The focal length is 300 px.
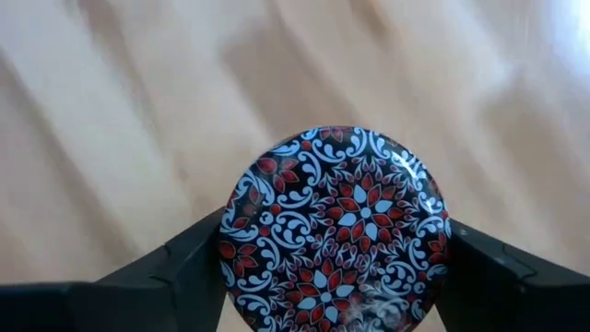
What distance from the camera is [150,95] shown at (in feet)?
0.507

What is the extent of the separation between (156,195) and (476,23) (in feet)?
0.631

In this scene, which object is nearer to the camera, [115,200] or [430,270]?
[430,270]

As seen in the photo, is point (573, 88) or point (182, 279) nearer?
point (182, 279)

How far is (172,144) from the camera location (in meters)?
0.154

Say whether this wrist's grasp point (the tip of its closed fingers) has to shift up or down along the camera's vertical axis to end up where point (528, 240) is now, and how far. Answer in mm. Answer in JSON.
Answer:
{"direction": "down", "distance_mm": 20}

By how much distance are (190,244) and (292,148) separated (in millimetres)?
35

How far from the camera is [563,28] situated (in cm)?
16.1

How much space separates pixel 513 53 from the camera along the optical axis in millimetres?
160

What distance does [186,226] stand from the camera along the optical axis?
154 mm

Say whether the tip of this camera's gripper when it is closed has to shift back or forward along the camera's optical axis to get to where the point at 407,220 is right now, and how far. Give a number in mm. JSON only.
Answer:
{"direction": "back", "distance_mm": 35}

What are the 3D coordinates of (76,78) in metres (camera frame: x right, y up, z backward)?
(-0.116, 0.046, -0.154)

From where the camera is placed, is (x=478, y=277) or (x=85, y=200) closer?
(x=478, y=277)

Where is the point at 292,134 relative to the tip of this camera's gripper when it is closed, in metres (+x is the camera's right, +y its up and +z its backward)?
(-0.014, 0.036, -0.047)

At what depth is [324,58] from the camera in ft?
0.517

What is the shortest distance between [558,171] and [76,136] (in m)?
0.255

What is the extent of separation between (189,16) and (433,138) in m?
0.144

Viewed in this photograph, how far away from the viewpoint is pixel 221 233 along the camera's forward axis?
2.96 inches

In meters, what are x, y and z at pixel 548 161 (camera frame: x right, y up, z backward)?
(0.134, 0.003, -0.159)

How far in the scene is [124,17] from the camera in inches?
6.11

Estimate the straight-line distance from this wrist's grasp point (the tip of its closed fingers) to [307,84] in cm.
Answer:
7.9

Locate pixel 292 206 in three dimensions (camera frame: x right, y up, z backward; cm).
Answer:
(-0.2, -0.9, -7.4)

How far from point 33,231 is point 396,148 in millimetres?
182

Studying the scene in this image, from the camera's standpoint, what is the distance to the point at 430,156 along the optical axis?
0.518 ft
